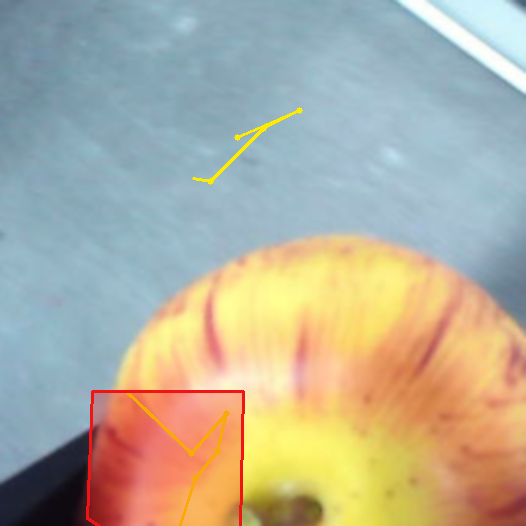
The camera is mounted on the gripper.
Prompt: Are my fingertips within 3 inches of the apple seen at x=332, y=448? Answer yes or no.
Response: Yes.

